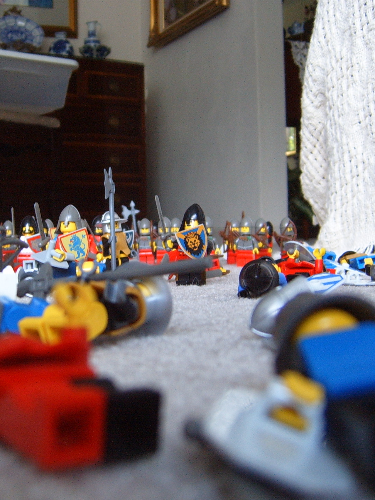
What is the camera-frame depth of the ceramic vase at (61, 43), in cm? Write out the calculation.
Edges: (48, 51), (74, 51)
Actual size across the view ≈ 11.9 cm
Apparent size = 74 - 48 = 26 px
Focal length ≈ 710 px
Distance = focal length × actual size / apparent size = 710 × 11.9 / 26 = 325.0 cm
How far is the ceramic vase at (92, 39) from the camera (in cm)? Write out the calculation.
Edges: (94, 20), (94, 58)
Actual size across the view ≈ 17.7 cm
Apparent size = 58 - 20 = 38 px
Distance = focal length × actual size / apparent size = 710 × 17.7 / 38 = 330.7 cm
